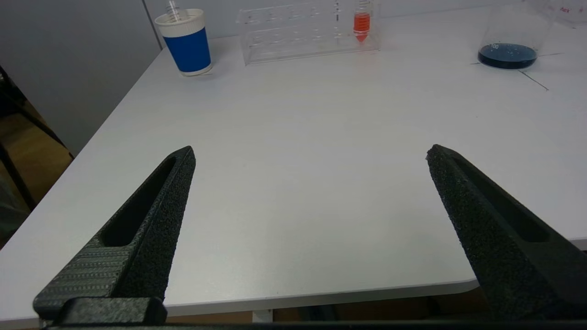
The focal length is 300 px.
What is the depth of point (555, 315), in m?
0.06
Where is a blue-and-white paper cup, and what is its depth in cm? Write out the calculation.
Location: (184, 32)
Opposite edges: (180, 20), (192, 75)
Size in the image = √((192 - 180)² + (75 - 20)²) = 56 px
Actual size ≈ 8.9 cm
Distance from the camera = focal length · actual size / size in the image = 300 · 8.9 / 56 = 47.7 cm
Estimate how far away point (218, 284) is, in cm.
22.3
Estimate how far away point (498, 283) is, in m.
0.08
